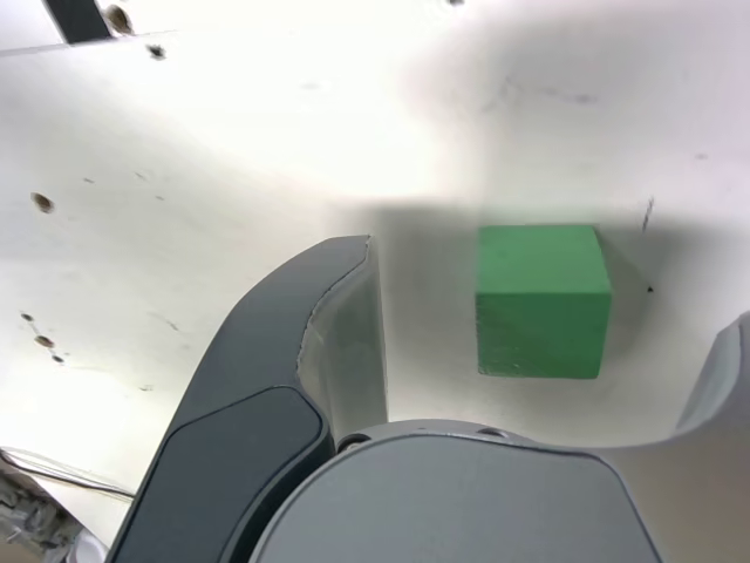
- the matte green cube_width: 4 cm
